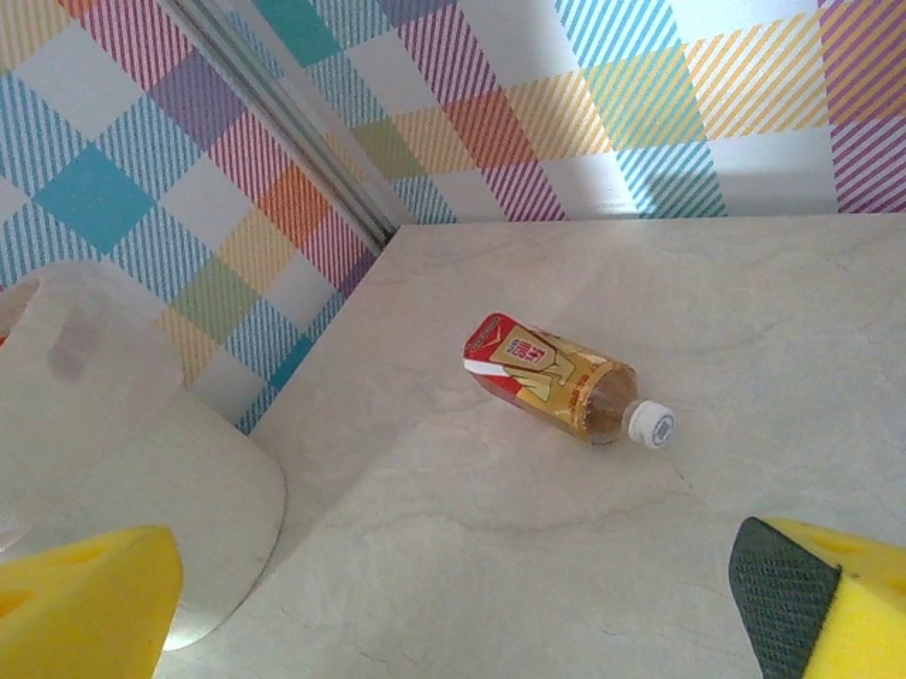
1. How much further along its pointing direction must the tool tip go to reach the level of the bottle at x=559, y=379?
Close to 29.1 centimeters.
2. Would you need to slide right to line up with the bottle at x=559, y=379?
yes
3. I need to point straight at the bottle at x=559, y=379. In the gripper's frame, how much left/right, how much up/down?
You'd move 8.1 centimeters to the right and 13.6 centimeters down.
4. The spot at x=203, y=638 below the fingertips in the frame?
Yes.
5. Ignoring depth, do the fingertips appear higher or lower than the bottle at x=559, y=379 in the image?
The fingertips are lower in the image.
